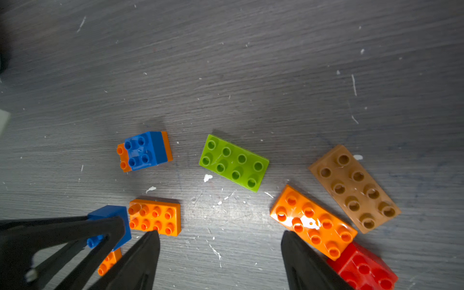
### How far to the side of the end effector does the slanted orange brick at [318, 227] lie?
From here, 7.9 cm to the right.

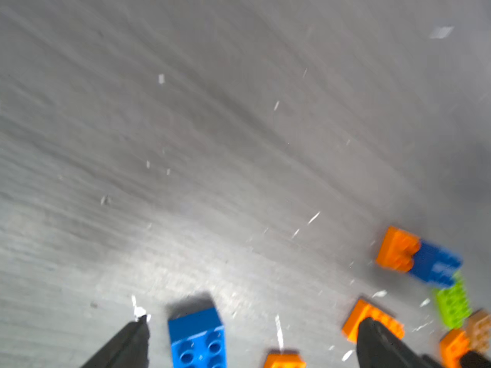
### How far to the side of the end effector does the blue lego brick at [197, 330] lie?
From here, 2.9 cm to the left.

